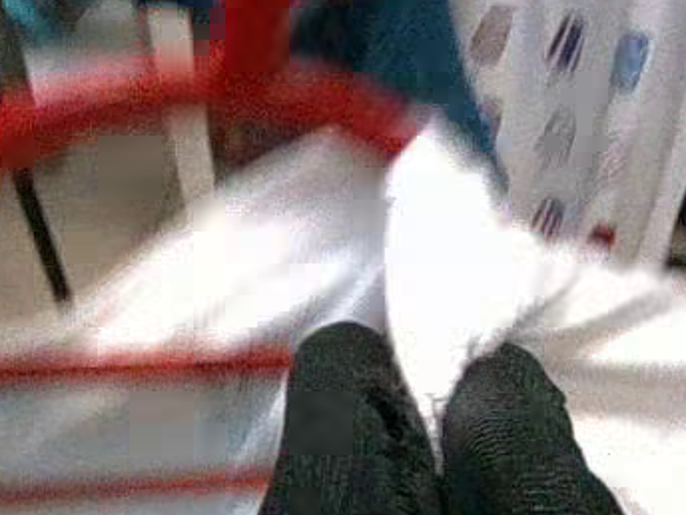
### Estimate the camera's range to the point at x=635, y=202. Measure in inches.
29.7 in.

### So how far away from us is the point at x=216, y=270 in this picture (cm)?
14.9 cm.

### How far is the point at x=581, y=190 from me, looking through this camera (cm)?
78.2 cm.

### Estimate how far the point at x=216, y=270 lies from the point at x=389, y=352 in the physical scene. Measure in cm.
7.4 cm.

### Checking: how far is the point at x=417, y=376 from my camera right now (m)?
0.079 m.

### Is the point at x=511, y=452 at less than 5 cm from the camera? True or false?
False.

